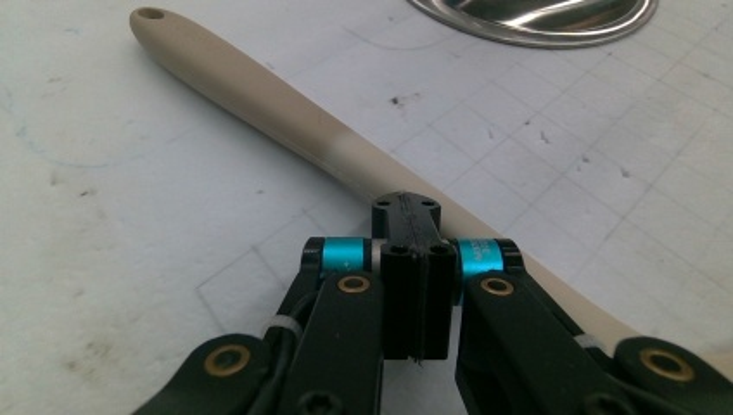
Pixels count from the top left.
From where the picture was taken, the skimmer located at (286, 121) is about 4.8 inches away.
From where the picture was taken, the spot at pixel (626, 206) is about 5.0 inches away.
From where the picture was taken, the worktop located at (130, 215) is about 4.8 inches away.
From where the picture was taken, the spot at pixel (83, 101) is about 5.8 inches away.
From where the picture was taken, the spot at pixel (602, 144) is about 5.6 inches away.
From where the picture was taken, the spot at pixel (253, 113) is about 5.2 inches away.
